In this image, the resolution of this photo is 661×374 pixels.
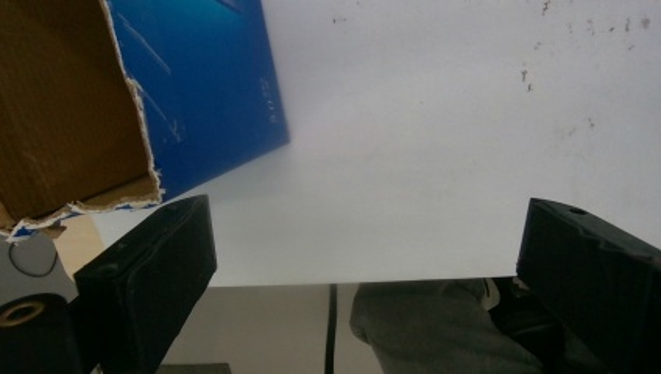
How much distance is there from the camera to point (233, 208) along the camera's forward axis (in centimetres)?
31.5

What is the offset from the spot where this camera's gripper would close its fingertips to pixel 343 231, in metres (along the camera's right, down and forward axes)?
(0.002, 0.032, 0.189)

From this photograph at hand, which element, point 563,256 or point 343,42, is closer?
point 563,256

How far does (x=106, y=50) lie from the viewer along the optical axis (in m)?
0.22

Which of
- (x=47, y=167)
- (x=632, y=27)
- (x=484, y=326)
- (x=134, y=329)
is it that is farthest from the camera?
(x=484, y=326)

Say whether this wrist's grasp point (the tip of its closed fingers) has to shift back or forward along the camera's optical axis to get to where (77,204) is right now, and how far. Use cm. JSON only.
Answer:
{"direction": "forward", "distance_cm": 3.3}

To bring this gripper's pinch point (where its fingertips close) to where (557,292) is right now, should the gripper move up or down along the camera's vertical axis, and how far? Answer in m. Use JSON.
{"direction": "down", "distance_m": 0.017}

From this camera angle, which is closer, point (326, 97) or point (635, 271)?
point (635, 271)

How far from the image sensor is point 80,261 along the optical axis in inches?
15.43

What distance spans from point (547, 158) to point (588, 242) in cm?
22.0

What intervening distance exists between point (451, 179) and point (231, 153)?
6.89 inches

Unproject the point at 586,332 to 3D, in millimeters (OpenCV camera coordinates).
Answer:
(54, 31, 71)

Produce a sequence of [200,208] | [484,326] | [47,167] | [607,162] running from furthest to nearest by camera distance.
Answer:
[484,326] → [607,162] → [47,167] → [200,208]

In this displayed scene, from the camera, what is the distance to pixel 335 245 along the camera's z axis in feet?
1.01

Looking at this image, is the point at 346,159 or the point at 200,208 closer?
the point at 200,208

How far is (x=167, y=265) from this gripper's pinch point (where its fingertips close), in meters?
0.06

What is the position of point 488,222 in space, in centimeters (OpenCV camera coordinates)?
(13.0, 2.8, 27.8)

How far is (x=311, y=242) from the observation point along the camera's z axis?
31.1 cm

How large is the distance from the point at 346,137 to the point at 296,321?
0.99m

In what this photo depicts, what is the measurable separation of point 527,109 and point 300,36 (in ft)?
0.59

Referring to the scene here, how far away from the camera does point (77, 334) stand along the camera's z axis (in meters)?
0.06

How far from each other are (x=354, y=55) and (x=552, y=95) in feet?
0.48

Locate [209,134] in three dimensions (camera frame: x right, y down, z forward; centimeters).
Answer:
(-6.1, -2.6, 17.0)

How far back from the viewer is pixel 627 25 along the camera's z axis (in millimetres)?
224

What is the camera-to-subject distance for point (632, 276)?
0.200 ft

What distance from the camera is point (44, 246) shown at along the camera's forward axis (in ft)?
4.05
